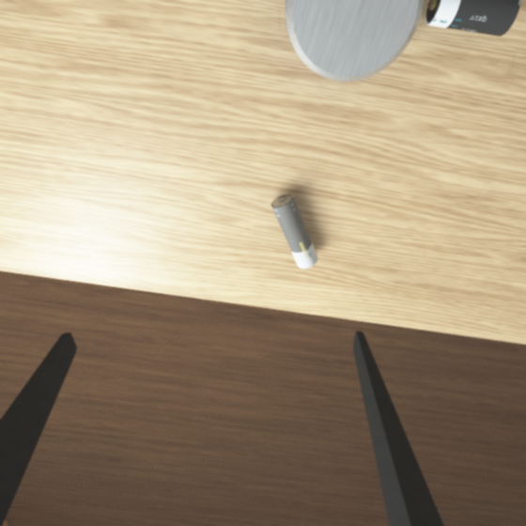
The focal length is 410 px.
> from the fingertips, is the point at (x=45, y=269) under 70 centimeters away
Yes.
> Whether the battery located at (x=473, y=15) is to the gripper's right.
Yes.
> How far to the left or right of where the gripper is pointing is the battery located at (x=295, y=230)? Reply in plain English.
Looks like 4.5 centimeters to the right.
> Quick one: fingertip distance to the point at (x=495, y=198)? Reply in plain English.
Something like 32.5 centimeters.
> Is the separation between the can and the tool tip below 40 centimeters?
Yes.
